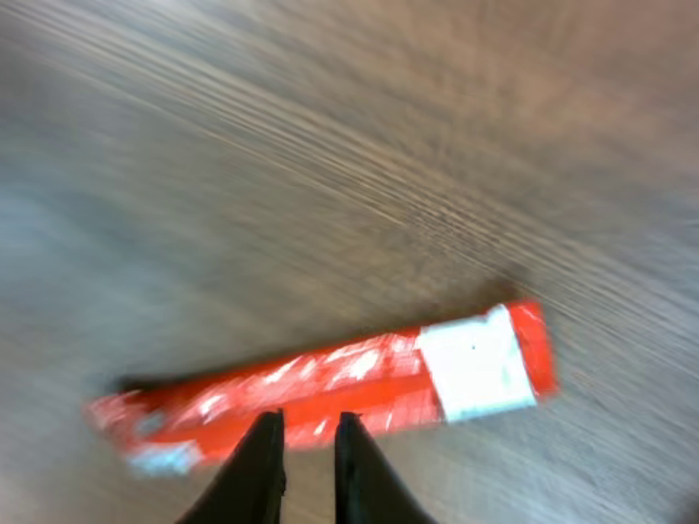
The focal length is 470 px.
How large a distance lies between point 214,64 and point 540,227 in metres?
0.097

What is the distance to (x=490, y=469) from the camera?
0.514 ft

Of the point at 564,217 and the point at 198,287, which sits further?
the point at 198,287

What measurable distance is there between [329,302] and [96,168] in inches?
3.30

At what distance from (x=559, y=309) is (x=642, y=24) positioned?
71 millimetres

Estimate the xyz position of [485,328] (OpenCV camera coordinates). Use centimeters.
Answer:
(3.7, 1.8, 13.3)

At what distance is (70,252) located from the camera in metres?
0.153

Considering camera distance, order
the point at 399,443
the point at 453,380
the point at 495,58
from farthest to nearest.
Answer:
the point at 399,443 > the point at 453,380 > the point at 495,58

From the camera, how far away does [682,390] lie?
138 mm

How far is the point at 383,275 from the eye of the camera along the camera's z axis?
0.139 metres

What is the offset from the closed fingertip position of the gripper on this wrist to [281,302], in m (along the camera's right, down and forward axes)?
(-0.013, -0.022, 0.052)

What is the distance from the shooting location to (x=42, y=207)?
14.8 centimetres

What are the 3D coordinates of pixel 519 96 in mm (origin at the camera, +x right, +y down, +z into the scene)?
(41, -40, 118)

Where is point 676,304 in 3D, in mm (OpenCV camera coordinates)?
(85, 11, 130)

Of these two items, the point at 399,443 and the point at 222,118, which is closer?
the point at 222,118

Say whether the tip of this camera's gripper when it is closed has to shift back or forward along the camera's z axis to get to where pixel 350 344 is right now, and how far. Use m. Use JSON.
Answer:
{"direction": "forward", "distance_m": 0.054}

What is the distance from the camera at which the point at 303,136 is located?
0.129 metres

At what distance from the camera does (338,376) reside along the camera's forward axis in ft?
0.480

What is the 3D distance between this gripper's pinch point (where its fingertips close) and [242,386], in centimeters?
6.5

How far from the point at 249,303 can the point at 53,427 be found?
11.0 centimetres

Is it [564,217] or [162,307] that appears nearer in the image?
[564,217]

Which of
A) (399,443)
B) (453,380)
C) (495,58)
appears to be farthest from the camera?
(399,443)

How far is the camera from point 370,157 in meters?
0.128

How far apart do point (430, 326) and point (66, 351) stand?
0.437 feet

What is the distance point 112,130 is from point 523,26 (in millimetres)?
115

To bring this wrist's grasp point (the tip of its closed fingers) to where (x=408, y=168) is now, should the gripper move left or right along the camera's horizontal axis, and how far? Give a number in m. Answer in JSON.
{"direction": "right", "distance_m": 0.024}

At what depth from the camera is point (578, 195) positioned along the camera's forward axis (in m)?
0.124
